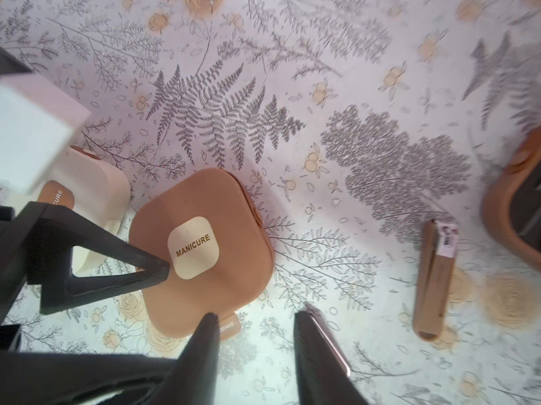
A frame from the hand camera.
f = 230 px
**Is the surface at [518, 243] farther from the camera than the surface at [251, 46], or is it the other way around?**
surface at [251, 46]

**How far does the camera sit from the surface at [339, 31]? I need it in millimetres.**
215

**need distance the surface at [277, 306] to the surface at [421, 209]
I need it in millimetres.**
144

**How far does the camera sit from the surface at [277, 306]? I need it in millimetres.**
206

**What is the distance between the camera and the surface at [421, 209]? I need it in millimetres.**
200

